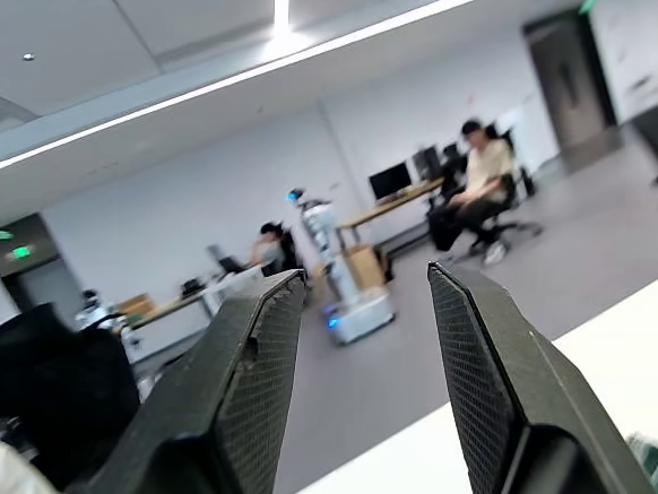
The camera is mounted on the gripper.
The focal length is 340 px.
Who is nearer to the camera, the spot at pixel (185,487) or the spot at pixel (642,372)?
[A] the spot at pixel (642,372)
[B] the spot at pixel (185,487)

[B]

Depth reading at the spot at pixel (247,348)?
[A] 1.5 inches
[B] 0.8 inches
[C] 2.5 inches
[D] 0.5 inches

[C]

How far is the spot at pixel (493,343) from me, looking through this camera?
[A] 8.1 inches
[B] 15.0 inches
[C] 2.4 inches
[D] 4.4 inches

[C]

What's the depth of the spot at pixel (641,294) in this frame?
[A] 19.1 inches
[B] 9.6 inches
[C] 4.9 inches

[A]

